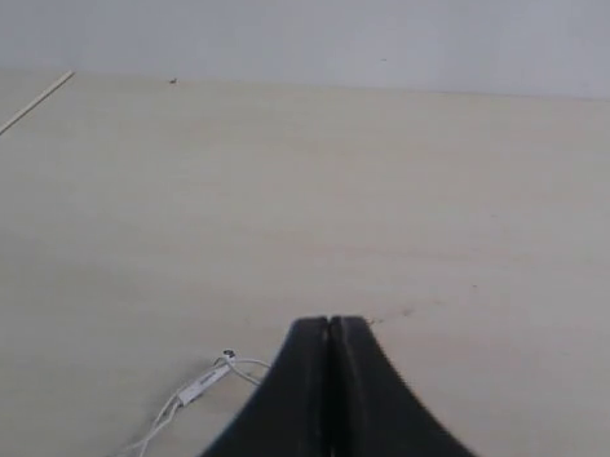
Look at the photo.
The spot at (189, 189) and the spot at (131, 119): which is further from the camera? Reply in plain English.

My answer is the spot at (131, 119).

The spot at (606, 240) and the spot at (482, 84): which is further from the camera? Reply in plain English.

My answer is the spot at (482, 84).

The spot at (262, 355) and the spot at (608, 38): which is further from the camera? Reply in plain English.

My answer is the spot at (608, 38).

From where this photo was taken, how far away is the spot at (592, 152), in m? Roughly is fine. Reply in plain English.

0.55 m from the camera.

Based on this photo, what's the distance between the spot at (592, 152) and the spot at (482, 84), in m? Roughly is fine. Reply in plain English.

Roughly 0.15 m in a straight line.

